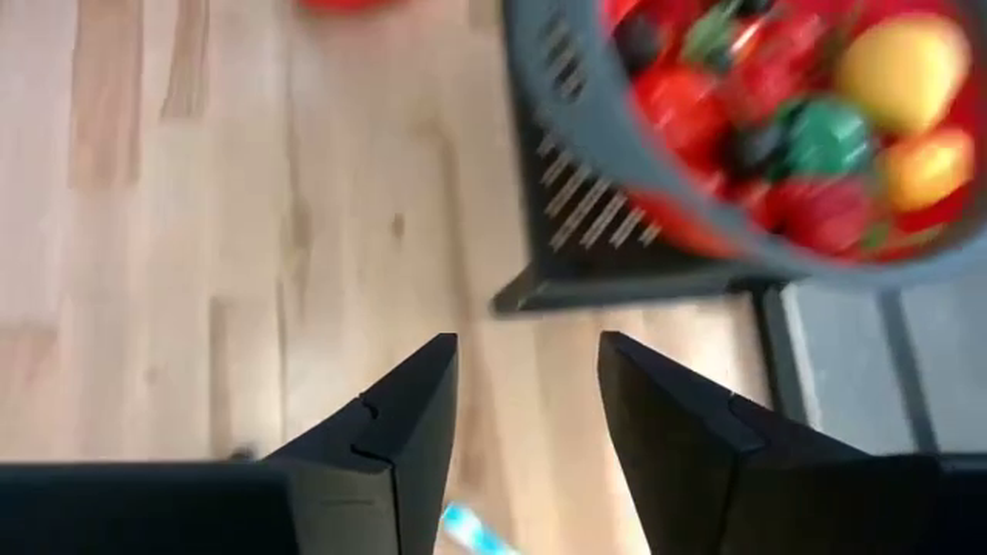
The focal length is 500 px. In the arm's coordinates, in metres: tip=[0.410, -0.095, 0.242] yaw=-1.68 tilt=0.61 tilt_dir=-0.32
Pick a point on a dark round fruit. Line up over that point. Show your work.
Dark round fruit: pixel (756, 144)
Where the gripper would land: (453, 386)
Offset right in the image ≈ 0.100 m
Offset up in the image ≈ 0.087 m
Image right, in the arm's axes = (cos(yaw), sin(yaw)) = (cos(-1.68), sin(-1.68)) = (-0.109, -0.994)
Image up, in the arm's axes = (-sin(yaw), cos(yaw)) = (0.994, -0.109)
Move = offset right * image right + offset up * image up = 0.100 * (-0.109, -0.994) + 0.087 * (0.994, -0.109) = (0.076, -0.109) m
Goal = tip + move = (0.410, -0.095) + (0.076, -0.109) = (0.486, -0.204) m
Length of the move = sqrt(0.076^2 + (-0.109)^2) = 0.133 m
Already lined up (within 0.02 m)? 0.133 >= 0.02, so no
